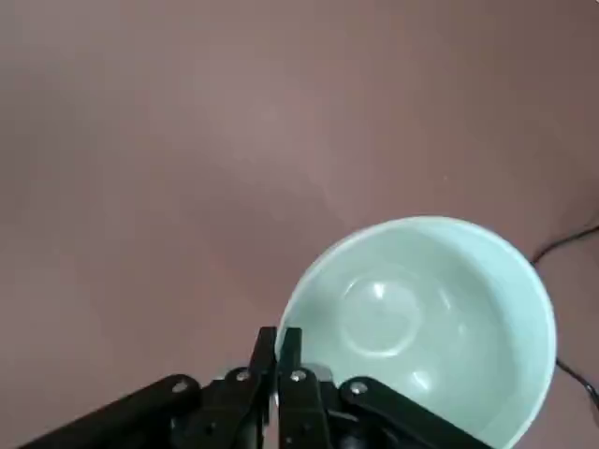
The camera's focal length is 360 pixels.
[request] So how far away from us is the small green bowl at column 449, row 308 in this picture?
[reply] About 0.18 m.
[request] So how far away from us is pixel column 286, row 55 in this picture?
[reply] About 0.43 m.
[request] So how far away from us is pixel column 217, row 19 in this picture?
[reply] About 0.45 m.
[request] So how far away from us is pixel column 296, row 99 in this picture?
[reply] About 0.41 m.
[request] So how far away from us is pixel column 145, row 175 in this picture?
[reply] About 0.41 m.
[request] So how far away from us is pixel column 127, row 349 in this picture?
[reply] About 0.38 m.
